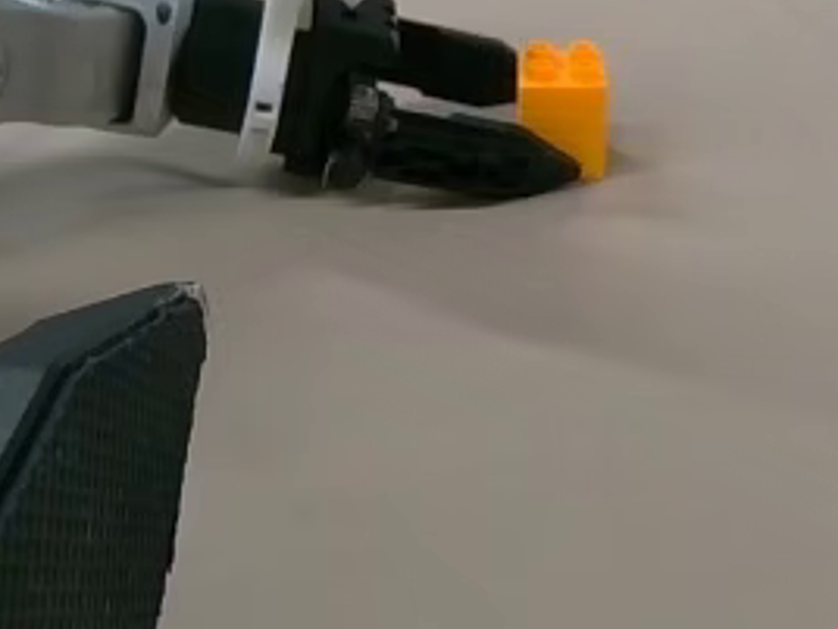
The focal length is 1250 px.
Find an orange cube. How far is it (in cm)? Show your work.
Pixel: (561, 92)
Edges: (520, 111), (608, 111)
Span in the image = 608 - 520 = 88 px
Physical span ~ 2.9 cm
Distance from the camera = focal length * physical span / span in the image = 1250 * 2.9 / 88 = 41.2 cm
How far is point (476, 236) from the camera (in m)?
0.401
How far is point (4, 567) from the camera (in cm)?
6.4
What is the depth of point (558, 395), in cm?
32.9
